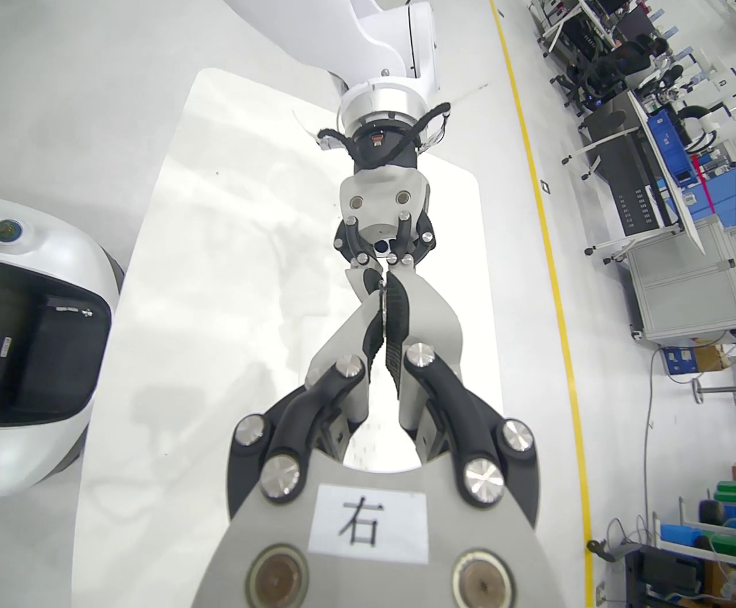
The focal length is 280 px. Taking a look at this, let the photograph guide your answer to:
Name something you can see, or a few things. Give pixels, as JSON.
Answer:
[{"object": "key", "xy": [381, 305]}]

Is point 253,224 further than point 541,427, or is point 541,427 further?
point 541,427

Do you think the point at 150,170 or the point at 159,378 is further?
the point at 150,170

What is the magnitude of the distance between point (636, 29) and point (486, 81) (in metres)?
3.004

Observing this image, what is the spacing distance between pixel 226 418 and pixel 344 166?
0.444 m

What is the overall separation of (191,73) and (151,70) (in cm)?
16.6

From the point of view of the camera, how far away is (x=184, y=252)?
34.8cm

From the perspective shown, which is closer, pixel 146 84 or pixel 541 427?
pixel 146 84

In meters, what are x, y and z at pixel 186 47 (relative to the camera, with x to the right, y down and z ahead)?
(-0.911, -1.173, 1.197)

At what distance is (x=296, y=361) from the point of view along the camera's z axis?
0.372 m

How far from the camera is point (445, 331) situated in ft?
0.307

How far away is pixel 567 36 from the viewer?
147.50 inches

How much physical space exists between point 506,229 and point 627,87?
11.241 ft

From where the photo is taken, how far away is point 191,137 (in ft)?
1.285

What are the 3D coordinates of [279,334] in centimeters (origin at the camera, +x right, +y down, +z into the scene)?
(-12.8, 6.1, 37.2)

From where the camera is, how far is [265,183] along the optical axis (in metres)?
0.424

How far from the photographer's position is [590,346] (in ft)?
6.622

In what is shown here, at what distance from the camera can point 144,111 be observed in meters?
1.049
